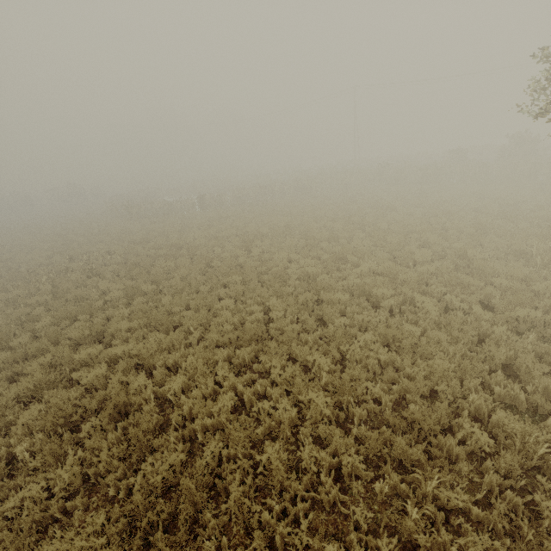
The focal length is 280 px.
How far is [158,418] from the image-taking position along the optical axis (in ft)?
19.0

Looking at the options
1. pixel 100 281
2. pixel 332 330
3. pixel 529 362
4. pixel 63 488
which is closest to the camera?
pixel 63 488

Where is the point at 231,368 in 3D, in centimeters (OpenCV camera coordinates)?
(-109, 230, 678)

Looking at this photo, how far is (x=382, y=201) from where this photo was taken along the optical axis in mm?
20297

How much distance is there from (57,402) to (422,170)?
29322 millimetres

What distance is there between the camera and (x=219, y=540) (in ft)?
13.1

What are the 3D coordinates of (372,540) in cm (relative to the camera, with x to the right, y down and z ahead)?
(124, 340, 354)

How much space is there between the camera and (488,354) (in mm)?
6000

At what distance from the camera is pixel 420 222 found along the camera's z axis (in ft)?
47.0

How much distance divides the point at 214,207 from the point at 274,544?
26.7 metres

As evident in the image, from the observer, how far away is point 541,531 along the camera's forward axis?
3.20 m

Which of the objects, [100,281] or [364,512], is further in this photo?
[100,281]

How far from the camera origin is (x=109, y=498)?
15.4ft

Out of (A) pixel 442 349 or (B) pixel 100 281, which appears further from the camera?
(B) pixel 100 281

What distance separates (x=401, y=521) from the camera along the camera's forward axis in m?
3.56

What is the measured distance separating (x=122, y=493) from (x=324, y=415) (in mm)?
3730

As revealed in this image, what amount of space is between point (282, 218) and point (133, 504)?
16.5m

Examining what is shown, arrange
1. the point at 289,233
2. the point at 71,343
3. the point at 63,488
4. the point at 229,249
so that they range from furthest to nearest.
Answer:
the point at 289,233
the point at 229,249
the point at 71,343
the point at 63,488

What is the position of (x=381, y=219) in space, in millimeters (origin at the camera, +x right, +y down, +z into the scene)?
(6223, -3301, 16125)

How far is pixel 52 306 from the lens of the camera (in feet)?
35.6

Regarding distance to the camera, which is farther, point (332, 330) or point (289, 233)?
point (289, 233)
